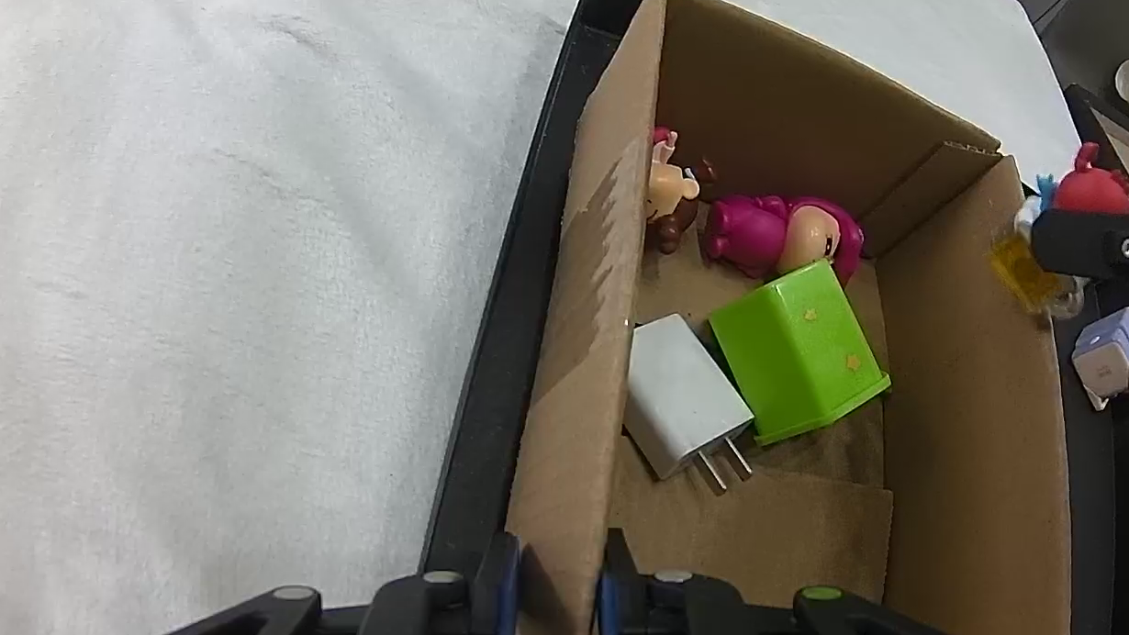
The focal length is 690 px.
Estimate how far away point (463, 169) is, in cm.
24.8
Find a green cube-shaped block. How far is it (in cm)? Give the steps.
Location: (800, 350)
Opposite edges: (759, 287), (831, 424)
Apparent size = √((831 − 759)² + (424 − 287)²) = 155 px
Actual size ≈ 4.8 cm
Distance from the camera = focal length × actual size ÷ apparent size = 690 × 4.8 ÷ 155 = 21.4 cm
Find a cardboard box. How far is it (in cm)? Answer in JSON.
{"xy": [979, 415], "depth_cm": 20.0}
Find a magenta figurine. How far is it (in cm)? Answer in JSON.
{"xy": [777, 227], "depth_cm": 23.8}
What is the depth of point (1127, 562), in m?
0.288
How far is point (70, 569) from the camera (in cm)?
16.2
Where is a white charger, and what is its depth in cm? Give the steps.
Location: (681, 392)
Opposite edges: (633, 443), (727, 377)
Apparent size = √((727 − 633)² + (443 − 377)²) = 115 px
Actual size ≈ 3.6 cm
Distance from the camera = focal length × actual size ÷ apparent size = 690 × 3.6 ÷ 115 = 21.6 cm
